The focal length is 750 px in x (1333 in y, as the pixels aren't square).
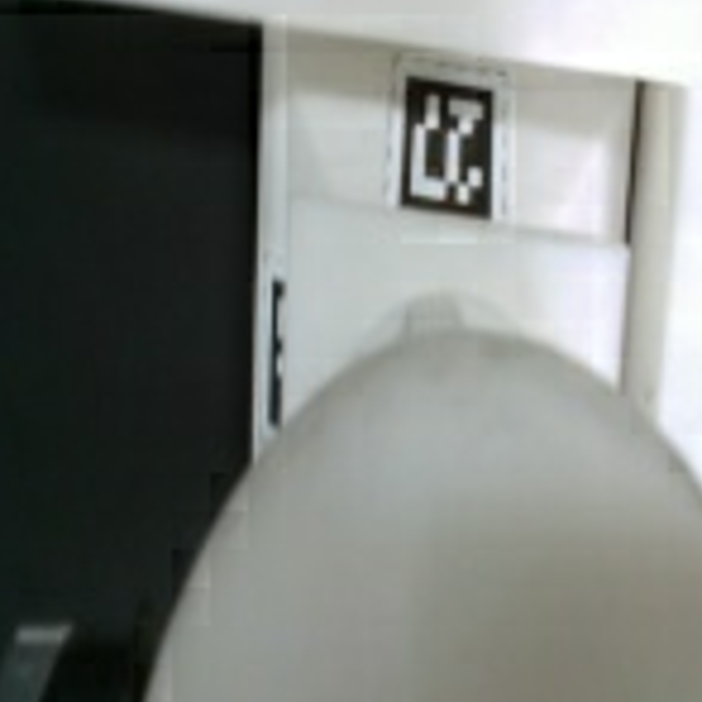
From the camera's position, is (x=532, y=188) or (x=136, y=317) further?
(x=136, y=317)

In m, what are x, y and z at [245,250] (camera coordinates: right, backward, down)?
(-0.026, -0.187, -0.014)

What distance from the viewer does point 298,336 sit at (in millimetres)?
123

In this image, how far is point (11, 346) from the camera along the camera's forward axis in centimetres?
19.6

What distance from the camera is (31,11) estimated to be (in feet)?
0.60

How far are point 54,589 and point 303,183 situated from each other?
0.306ft

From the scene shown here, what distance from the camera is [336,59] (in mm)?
165

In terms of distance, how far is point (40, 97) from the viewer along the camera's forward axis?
187mm

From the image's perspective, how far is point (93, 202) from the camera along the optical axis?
189 mm

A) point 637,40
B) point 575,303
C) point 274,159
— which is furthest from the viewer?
point 274,159

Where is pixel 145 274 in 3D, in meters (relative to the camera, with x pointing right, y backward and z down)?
(-0.050, -0.190, -0.011)

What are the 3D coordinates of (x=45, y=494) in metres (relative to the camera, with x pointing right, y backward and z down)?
(-0.077, -0.201, 0.020)

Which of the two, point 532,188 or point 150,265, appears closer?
point 532,188

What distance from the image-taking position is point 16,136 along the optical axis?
188 mm

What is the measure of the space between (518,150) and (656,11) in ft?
0.11

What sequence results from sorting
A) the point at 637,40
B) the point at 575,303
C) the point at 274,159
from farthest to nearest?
the point at 274,159 → the point at 637,40 → the point at 575,303

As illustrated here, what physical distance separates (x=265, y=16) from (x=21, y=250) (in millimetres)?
81

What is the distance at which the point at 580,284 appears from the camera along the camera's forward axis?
0.12 metres

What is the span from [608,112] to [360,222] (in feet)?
0.23

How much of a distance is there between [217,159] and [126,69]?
24mm

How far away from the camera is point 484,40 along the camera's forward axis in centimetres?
14.6

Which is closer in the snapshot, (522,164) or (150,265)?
(522,164)
